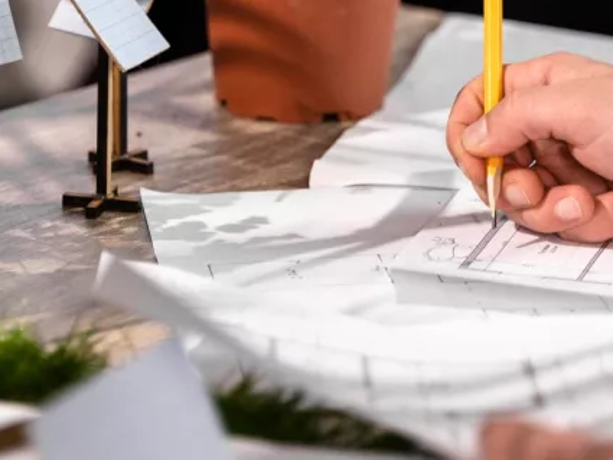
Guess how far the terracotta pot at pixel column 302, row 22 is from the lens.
1.50 metres

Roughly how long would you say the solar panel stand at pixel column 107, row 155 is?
0.08 metres

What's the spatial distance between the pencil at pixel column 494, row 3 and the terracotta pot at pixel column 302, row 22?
0.21 metres

